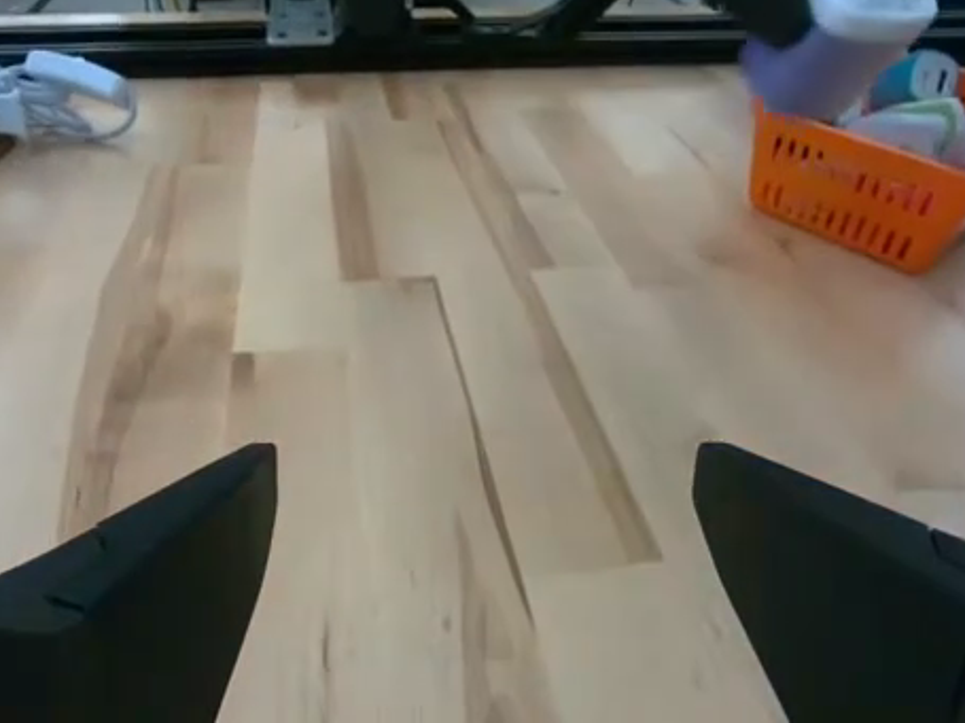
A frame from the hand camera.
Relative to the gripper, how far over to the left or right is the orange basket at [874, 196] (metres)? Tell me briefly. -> 0.198 m to the right, more or less.
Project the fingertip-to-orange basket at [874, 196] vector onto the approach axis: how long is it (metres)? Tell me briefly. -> The orange basket at [874, 196] is 0.229 m ahead.
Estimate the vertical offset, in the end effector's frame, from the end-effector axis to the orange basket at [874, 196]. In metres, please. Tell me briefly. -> The orange basket at [874, 196] is 0.013 m up.
